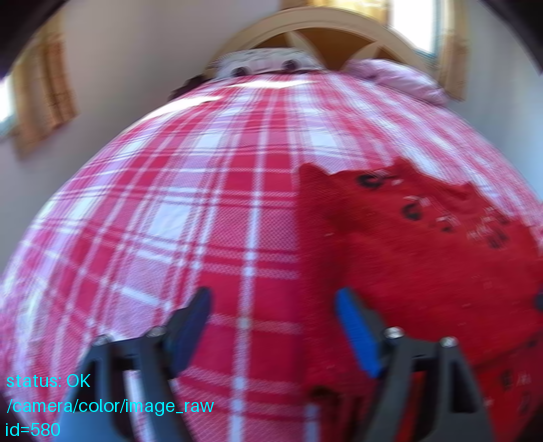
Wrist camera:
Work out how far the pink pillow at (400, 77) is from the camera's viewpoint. Maybe 72.6 cm.
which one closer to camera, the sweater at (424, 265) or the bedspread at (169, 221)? Looks like the sweater.
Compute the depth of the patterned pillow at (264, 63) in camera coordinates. It's 81.2 cm away.
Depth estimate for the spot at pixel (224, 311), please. I'd say 12.7 cm.
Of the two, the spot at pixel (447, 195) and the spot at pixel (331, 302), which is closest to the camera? The spot at pixel (331, 302), it seems.
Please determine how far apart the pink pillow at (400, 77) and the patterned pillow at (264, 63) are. roughly 73.1 cm
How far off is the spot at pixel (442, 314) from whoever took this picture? The spot at pixel (442, 314) sits about 10.2 cm away.
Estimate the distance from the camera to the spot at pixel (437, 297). About 11.0 cm from the camera.
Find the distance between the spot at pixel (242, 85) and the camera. Around 63.2 cm.
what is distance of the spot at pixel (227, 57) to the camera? I'd say 82.7 cm.
